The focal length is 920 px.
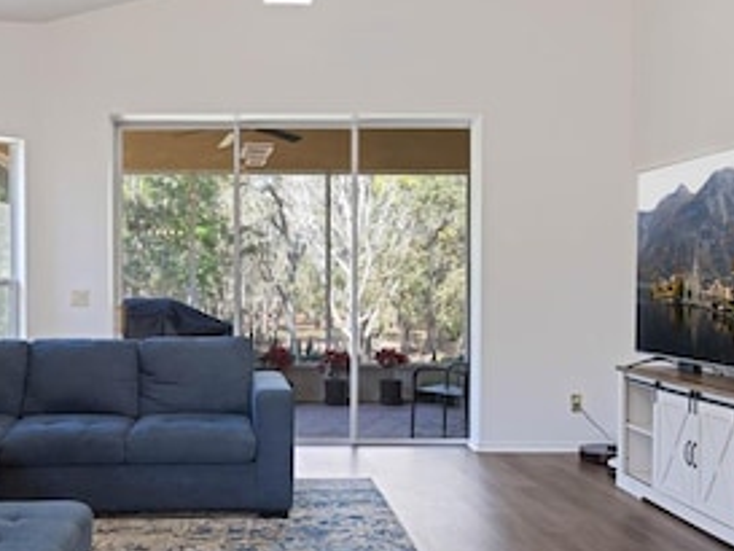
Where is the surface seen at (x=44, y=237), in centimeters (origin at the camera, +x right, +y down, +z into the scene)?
(-227, -26, 621)

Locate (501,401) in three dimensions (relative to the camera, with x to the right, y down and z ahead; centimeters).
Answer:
(90, 88, 658)

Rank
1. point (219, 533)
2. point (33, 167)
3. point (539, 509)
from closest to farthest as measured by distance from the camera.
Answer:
point (219, 533), point (539, 509), point (33, 167)

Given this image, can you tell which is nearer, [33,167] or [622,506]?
[622,506]

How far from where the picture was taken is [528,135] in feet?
21.6

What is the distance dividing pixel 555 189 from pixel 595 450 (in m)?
1.78

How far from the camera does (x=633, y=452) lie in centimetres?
557

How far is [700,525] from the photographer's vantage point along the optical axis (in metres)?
4.63

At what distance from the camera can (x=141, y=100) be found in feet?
20.7

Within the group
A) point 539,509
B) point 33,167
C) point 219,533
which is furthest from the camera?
point 33,167

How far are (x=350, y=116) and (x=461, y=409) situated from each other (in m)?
2.27

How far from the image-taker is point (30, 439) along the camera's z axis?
4268 mm

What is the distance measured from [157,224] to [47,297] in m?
0.94

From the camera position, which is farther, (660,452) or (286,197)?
(286,197)

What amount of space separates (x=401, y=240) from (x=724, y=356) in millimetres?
2616

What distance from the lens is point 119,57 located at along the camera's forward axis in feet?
20.5

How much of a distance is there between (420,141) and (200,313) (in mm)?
2019

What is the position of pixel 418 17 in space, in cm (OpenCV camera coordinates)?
(33, -179, 652)

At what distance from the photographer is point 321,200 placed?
6719 millimetres

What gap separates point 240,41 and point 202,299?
1841mm

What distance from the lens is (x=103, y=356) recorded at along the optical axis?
4970mm

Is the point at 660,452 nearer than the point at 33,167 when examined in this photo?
Yes

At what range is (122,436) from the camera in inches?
172
